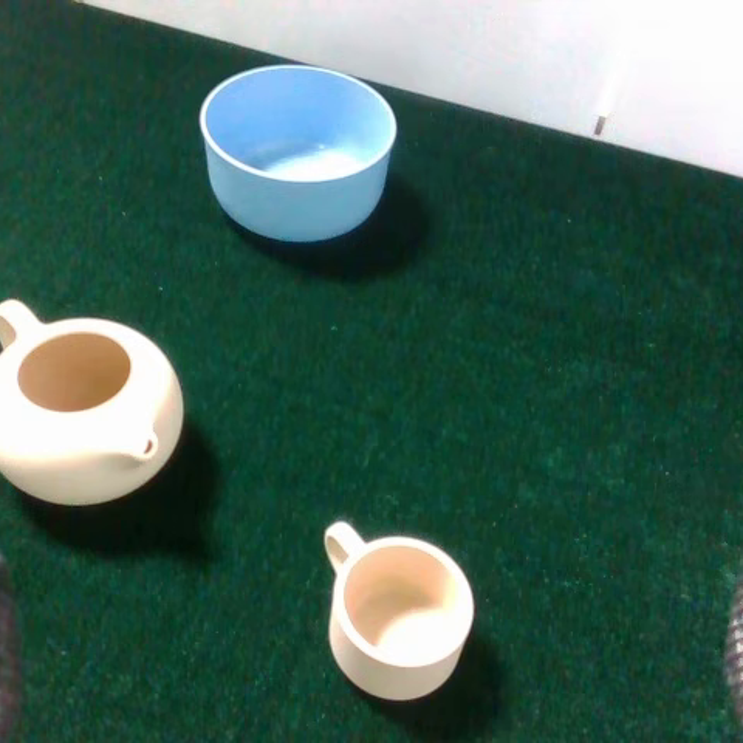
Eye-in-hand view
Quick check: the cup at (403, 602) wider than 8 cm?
nope

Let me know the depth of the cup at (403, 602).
411 mm

